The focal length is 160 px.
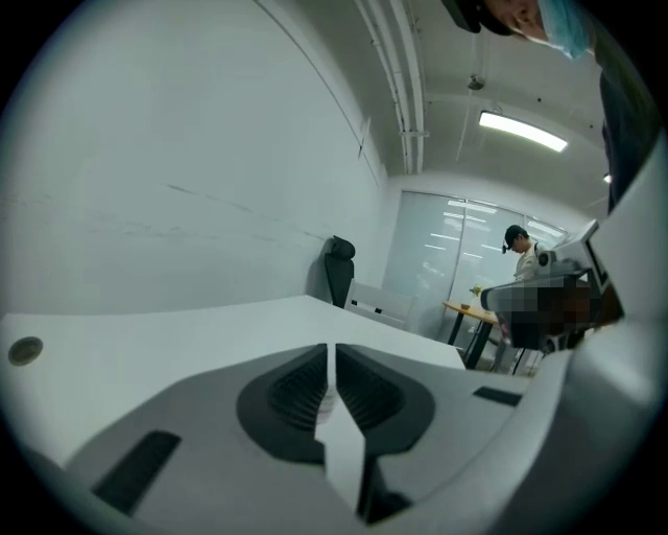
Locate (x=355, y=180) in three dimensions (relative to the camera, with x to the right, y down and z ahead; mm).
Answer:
(224, -885, 1471)

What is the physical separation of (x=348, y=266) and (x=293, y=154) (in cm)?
99.6

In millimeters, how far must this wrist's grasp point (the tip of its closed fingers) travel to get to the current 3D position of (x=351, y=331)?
343

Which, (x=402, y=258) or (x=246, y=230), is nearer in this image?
(x=246, y=230)

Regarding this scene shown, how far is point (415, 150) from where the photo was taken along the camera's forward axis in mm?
2014

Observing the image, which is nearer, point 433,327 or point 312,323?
point 312,323

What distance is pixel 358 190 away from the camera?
1.595 metres

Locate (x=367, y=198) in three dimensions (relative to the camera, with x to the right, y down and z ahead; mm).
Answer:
(438, -878, 1872)

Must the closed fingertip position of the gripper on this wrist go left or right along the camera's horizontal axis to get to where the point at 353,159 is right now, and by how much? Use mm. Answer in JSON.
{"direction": "right", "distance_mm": 185}

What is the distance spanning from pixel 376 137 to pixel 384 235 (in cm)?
154.2

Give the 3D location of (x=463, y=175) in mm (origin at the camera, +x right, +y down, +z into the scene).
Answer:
(2324, -1643, 2083)

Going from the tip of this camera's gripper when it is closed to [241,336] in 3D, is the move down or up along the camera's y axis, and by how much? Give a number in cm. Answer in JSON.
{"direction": "down", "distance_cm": 8.7}

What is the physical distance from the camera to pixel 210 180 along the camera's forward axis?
44.2 cm

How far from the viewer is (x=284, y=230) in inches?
33.06

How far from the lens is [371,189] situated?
192.3cm

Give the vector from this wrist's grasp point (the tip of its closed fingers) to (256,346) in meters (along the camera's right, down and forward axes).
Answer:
(-0.154, 0.097, 0.154)

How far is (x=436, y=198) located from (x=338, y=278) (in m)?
2.415

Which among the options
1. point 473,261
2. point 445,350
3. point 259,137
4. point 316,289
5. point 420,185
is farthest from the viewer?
point 420,185

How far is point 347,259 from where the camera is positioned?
55.36 inches

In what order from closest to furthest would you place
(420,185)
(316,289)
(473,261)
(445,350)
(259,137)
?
(445,350), (259,137), (316,289), (473,261), (420,185)

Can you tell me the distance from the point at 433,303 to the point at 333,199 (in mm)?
2254

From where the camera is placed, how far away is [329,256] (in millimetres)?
1167

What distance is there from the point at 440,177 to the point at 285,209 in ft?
9.597

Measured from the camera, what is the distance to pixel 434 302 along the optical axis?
2.264 metres

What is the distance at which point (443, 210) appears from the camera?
226.3 cm

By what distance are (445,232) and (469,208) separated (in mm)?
632
